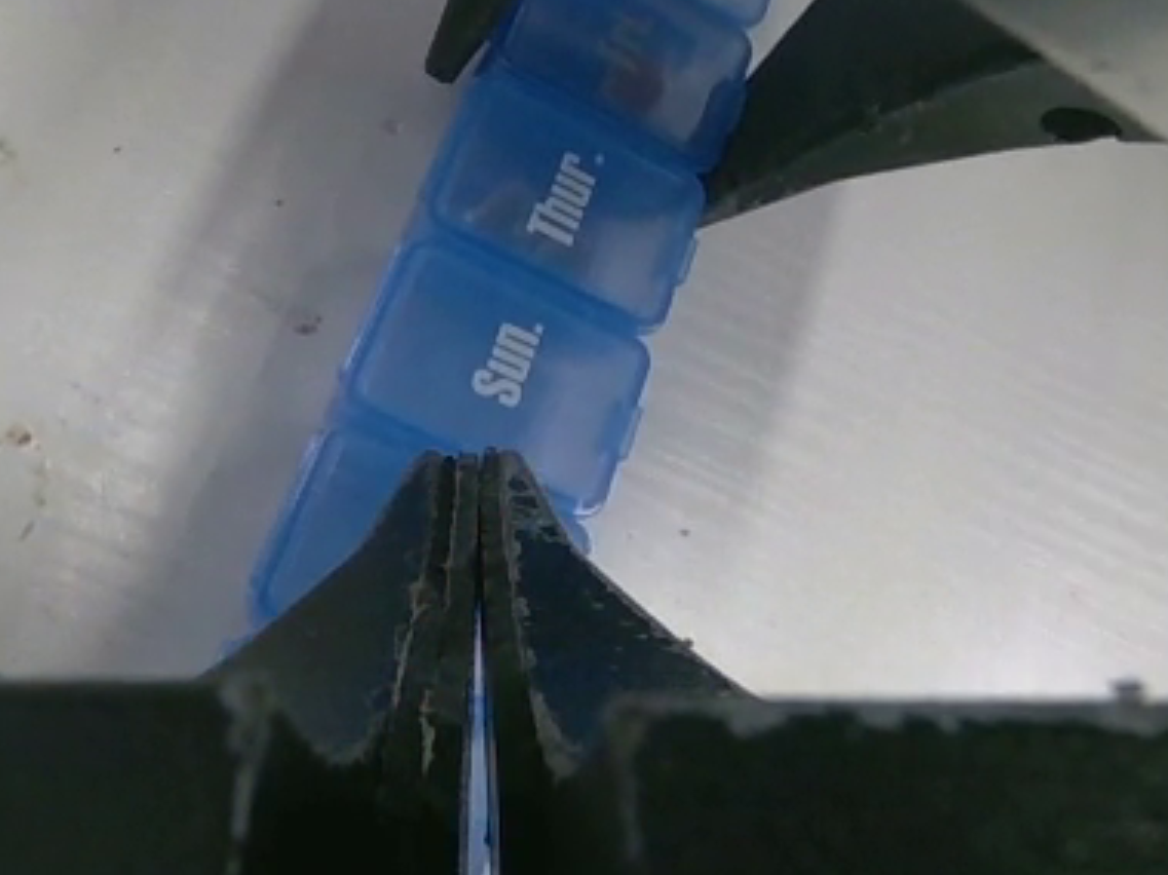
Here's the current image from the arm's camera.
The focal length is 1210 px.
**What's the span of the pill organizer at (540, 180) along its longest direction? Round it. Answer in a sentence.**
I'd put the pill organizer at (540, 180) at 4cm.

